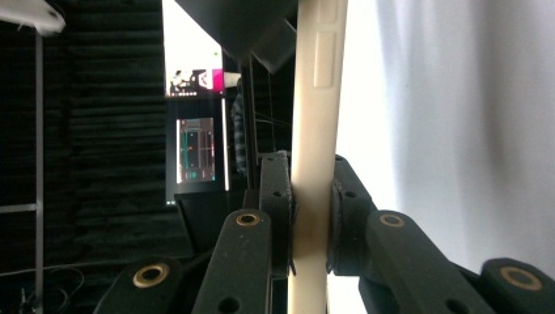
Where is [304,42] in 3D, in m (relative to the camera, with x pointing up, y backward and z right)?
(0.032, -0.079, 0.007)

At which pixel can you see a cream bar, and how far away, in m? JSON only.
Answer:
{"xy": [317, 98], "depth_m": 0.082}

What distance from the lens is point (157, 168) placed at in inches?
72.92

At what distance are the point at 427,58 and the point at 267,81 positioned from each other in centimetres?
173.1

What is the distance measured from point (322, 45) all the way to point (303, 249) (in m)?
0.06

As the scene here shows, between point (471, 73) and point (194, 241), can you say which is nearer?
point (471, 73)

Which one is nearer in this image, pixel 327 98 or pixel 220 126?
pixel 327 98

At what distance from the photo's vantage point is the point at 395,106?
0.21 m

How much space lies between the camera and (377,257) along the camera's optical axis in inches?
2.55

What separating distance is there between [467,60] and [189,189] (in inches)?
61.49

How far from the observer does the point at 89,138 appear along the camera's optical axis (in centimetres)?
186.2

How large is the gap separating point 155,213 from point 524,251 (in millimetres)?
1939

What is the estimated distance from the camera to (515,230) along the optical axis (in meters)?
0.12

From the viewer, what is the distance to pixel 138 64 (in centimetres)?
193.1

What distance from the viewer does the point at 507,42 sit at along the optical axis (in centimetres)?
12.2

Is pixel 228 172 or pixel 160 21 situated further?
pixel 160 21

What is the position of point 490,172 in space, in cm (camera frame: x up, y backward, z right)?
(-0.7, -13.4, 10.1)

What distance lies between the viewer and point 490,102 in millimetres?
132
